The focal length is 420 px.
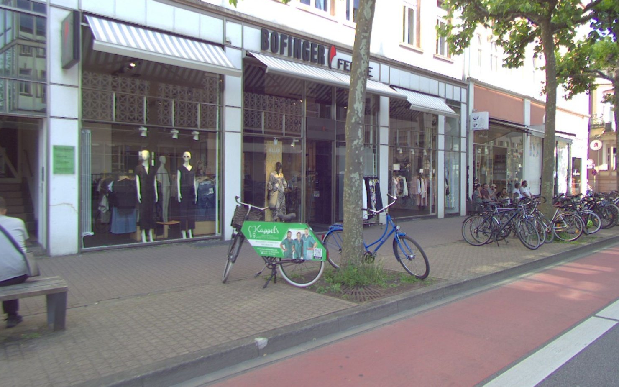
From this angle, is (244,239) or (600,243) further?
(600,243)

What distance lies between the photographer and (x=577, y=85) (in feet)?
57.9

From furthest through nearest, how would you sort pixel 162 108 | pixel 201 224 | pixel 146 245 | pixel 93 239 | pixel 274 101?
1. pixel 162 108
2. pixel 274 101
3. pixel 201 224
4. pixel 93 239
5. pixel 146 245

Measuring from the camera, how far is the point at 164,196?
11186mm

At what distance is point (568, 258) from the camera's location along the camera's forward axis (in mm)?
8480

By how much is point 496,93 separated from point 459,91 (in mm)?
3683

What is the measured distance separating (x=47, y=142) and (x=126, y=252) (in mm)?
2391

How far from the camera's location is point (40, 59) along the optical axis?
740 centimetres

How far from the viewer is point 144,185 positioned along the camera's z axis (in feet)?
29.5

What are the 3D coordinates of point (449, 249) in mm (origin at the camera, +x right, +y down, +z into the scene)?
(2999, 1147, 8896)

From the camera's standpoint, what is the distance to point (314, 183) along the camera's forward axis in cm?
1343

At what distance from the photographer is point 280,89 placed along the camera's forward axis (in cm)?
1477

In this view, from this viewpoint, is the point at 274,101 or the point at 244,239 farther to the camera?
the point at 274,101

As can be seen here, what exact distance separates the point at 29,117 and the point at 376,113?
9315 mm

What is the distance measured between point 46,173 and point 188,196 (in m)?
2.85

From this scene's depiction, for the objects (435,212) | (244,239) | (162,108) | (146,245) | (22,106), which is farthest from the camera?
(162,108)

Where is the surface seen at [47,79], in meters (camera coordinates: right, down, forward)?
(-4.70, -1.98, 7.43)

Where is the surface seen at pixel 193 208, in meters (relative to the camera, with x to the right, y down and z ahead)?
(-2.68, 0.34, 9.64)

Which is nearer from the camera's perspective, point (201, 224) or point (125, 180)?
point (125, 180)

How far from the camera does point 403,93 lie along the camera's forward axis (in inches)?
482

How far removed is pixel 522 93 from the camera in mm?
20647

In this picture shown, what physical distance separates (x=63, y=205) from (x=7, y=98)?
77.6 inches

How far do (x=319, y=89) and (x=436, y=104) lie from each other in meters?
4.36
